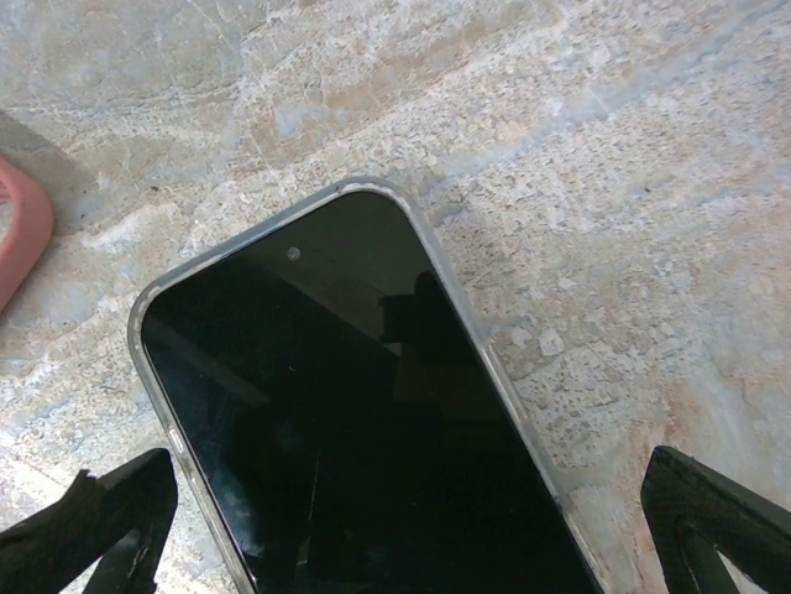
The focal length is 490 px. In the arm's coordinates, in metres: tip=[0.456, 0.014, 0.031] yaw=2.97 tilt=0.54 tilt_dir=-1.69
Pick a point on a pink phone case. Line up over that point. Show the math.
Pink phone case: pixel (29, 235)
Spot straight below the gripper: (412, 460)
Error right in the picture ≈ -0.095 m
Error up in the picture ≈ 0.054 m
Picture right, in the arm's axes = (cos(yaw), sin(yaw)) = (cos(2.97), sin(2.97)) = (-0.985, 0.171)
Picture up, in the arm's axes = (-sin(yaw), cos(yaw)) = (-0.171, -0.985)
Move = error right × picture right + error up × picture up = -0.095 × (-0.985, 0.171) + 0.054 × (-0.171, -0.985) = (0.084, -0.069) m
Target = tip + move = (0.456, 0.014) + (0.084, -0.069) = (0.540, -0.055) m
Length of the move = √(0.084² + (-0.069)²) = 0.109 m
Lined up before the move (within 0.02 m)? 0.109 ≥ 0.02, so no
